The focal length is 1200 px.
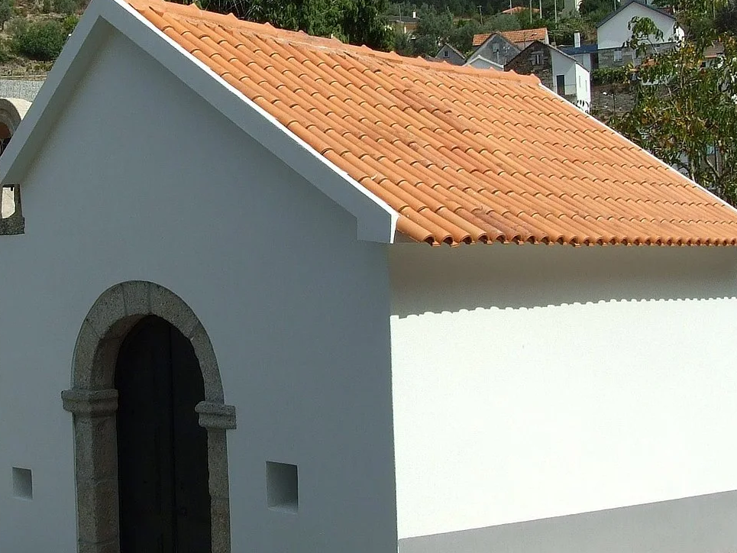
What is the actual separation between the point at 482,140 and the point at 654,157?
8.70 ft

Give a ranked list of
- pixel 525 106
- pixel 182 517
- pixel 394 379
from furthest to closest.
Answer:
1. pixel 525 106
2. pixel 182 517
3. pixel 394 379

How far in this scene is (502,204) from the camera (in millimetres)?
7809

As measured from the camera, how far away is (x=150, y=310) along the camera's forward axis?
8264 mm

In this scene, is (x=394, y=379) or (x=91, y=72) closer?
(x=394, y=379)

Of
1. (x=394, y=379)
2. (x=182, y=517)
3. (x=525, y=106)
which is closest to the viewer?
(x=394, y=379)

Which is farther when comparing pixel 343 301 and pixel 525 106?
pixel 525 106

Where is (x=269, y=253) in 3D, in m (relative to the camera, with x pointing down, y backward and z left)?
(-0.14, -7.57, 0.63)

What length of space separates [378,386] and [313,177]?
1.28 meters

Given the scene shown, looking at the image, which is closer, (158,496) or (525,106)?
(158,496)

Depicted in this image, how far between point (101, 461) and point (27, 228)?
76.1 inches

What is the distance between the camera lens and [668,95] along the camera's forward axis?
51.3ft

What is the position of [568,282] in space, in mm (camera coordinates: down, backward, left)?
(47, -8366, -1346)

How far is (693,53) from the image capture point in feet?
50.3

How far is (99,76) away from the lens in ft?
28.2

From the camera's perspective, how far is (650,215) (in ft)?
29.8

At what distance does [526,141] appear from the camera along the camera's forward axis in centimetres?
956

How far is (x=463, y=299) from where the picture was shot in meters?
7.52

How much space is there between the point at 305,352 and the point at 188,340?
4.19ft

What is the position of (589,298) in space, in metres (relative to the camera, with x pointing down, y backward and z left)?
(0.15, -8.54, -1.51)

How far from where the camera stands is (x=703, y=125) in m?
14.4

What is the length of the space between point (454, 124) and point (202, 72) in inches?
87.8

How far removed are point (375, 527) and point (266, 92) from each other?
2.86 meters
